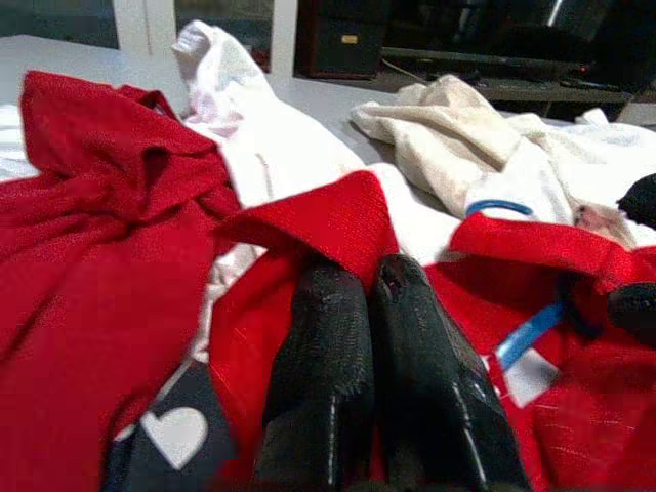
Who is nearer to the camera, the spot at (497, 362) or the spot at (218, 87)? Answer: the spot at (497, 362)
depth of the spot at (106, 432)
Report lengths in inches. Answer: roughly 5.4 inches
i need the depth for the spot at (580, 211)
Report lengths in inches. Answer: roughly 11.7 inches
